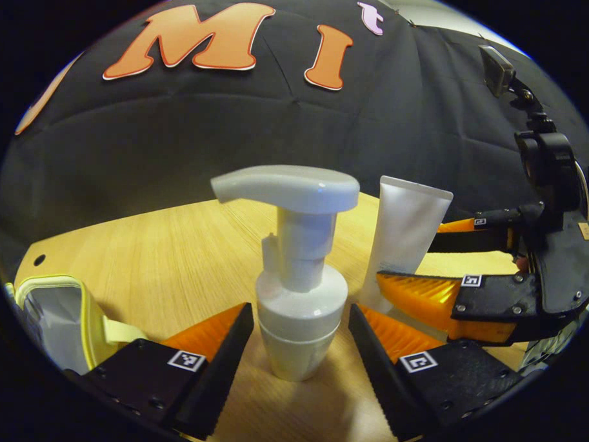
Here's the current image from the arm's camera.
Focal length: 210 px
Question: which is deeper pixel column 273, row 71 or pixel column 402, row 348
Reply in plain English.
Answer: Pixel column 273, row 71, it's more distant.

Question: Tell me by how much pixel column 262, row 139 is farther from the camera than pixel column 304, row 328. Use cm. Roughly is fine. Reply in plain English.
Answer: 47 cm more distance.

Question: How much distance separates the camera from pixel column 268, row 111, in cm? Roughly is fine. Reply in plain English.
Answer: Close to 52 cm.

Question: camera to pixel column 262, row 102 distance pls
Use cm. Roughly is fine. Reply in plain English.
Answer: Looks like 50 cm.

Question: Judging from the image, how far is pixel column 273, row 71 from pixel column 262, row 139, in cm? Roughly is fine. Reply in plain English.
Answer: Somewhere around 25 cm.

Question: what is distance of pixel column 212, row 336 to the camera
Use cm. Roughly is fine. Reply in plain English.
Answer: Looks like 9 cm.

